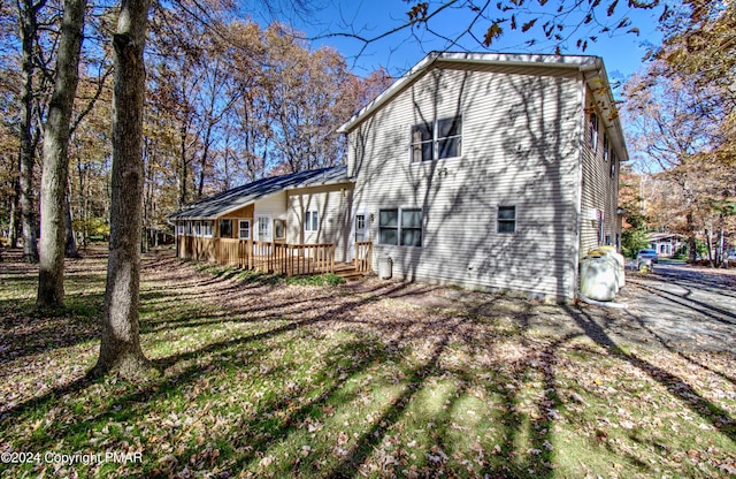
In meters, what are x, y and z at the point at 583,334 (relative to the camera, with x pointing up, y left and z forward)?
(-1.83, -4.16, 6.04)

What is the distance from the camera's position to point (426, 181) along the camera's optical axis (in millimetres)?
10984

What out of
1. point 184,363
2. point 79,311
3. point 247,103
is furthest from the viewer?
point 247,103

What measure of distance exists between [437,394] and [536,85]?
29.2 feet

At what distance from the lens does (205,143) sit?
2384 cm

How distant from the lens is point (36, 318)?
5.97 metres

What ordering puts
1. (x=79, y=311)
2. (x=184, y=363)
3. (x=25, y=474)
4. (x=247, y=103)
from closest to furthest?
1. (x=25, y=474)
2. (x=184, y=363)
3. (x=79, y=311)
4. (x=247, y=103)

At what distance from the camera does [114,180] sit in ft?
11.8

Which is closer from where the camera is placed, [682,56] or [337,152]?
[682,56]

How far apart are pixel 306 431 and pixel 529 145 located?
8.98 metres

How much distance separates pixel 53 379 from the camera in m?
3.89

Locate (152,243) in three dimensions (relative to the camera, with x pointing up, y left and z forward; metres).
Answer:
(-0.42, 22.58, 32.75)

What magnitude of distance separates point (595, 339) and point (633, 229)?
1159 inches

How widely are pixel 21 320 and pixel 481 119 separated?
11.9 m

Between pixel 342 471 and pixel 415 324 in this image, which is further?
pixel 415 324

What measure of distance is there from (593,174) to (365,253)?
8.17m

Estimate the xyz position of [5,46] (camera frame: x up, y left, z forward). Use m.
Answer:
(7.55, 14.23, 12.27)

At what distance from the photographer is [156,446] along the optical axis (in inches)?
113

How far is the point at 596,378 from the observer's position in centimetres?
423

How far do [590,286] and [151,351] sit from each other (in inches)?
392

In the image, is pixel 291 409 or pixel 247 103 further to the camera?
pixel 247 103

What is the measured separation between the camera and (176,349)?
492 cm

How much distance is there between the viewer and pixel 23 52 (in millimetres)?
11961
